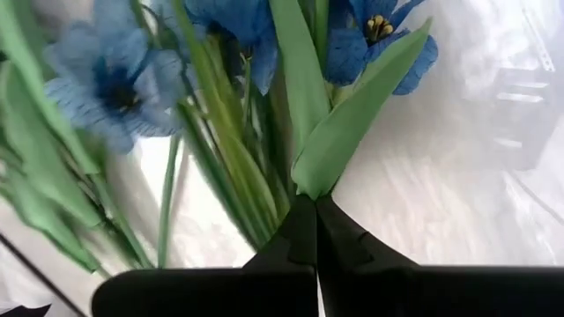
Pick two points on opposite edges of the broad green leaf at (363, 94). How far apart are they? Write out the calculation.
Real size ~ 5.9 cm
Endpoints: (301, 192), (401, 37)
Size in the image = sqrt((401 - 301)**2 + (192 - 37)**2) = 184 px
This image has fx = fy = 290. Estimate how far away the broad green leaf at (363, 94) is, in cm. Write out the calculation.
Depth = focal length * real size / size in the image = 290 * 5.9 / 184 = 9.3 cm
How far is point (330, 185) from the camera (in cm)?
10.0
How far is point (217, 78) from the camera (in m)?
0.104
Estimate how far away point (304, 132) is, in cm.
9.5
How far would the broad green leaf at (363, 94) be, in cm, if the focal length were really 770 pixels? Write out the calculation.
Depth = focal length * real size / size in the image = 770 * 5.9 / 184 = 24.7 cm
